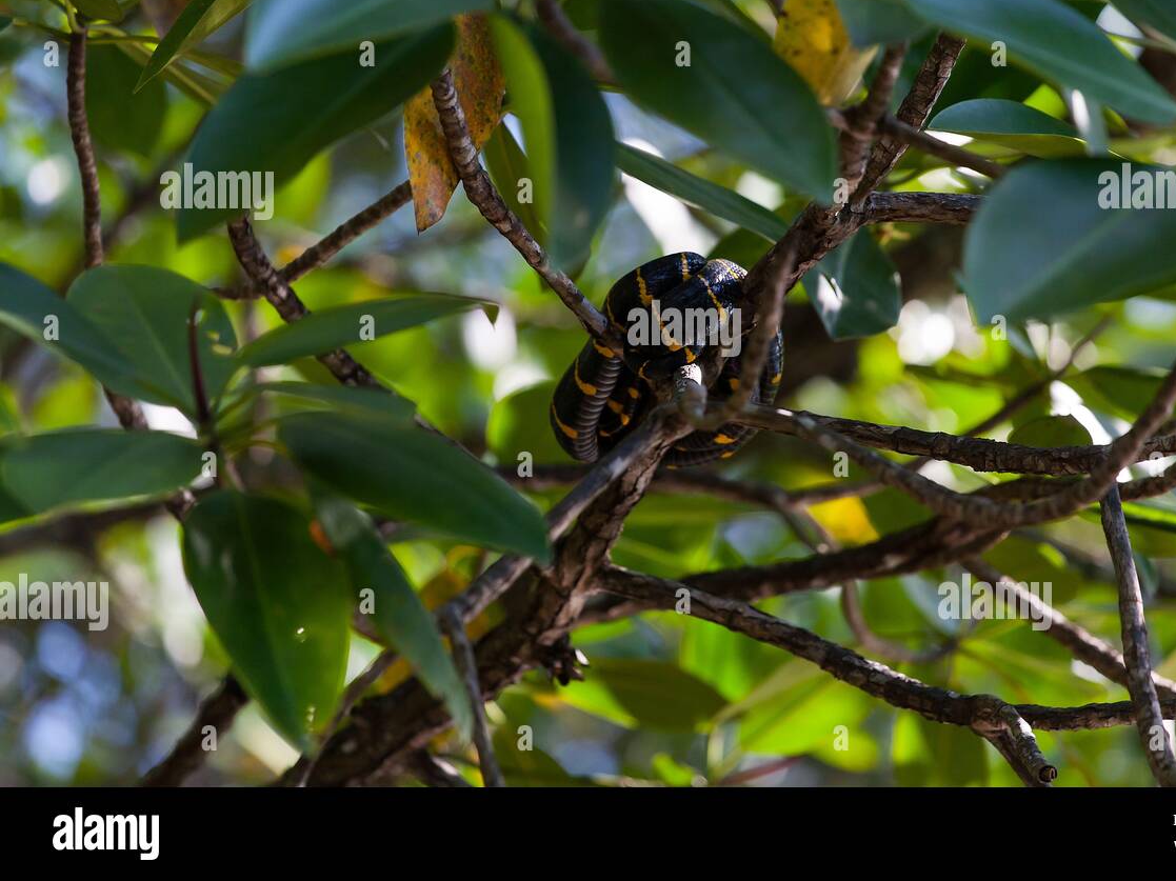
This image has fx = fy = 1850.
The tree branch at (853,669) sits 1245 mm from the camera.
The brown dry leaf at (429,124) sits 1214 mm from the camera.
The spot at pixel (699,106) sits 950 mm from the camera.
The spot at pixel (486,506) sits 1007 mm from the camera.
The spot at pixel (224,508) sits 1055 mm from the camera.
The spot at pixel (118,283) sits 1134 mm from the camera.
